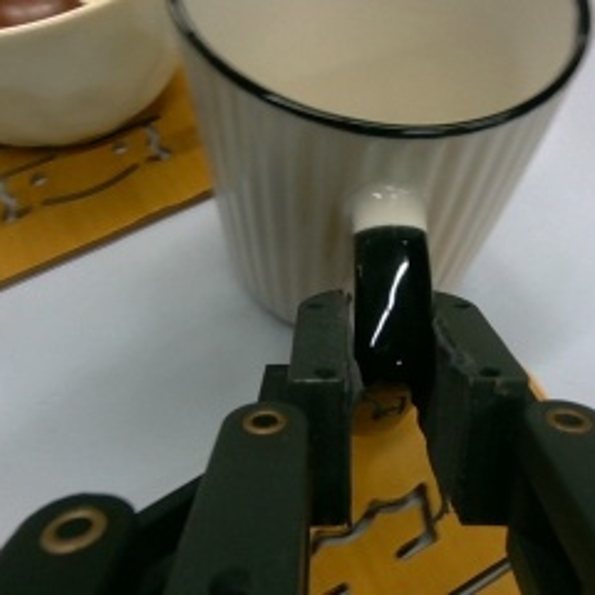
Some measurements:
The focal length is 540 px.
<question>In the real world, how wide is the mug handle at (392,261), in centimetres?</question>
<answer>1.3 centimetres</answer>
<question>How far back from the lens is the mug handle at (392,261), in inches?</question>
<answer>3.5 inches</answer>
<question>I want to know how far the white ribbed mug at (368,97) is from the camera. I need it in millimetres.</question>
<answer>156 millimetres</answer>
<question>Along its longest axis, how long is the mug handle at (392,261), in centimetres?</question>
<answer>3.4 centimetres</answer>
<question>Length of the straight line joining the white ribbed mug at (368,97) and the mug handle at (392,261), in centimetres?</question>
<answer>8.4 centimetres</answer>
